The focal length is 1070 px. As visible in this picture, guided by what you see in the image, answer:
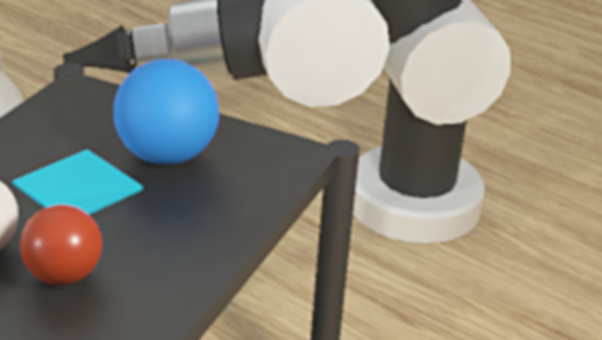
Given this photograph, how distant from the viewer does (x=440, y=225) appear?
3.228 ft

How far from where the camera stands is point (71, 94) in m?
0.698

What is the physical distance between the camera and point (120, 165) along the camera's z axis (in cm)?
63.1

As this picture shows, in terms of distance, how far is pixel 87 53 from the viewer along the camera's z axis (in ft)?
2.845

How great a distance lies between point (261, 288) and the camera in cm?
92.8

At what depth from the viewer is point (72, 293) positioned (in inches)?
20.87

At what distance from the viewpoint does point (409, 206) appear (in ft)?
3.234

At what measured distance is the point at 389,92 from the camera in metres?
0.973
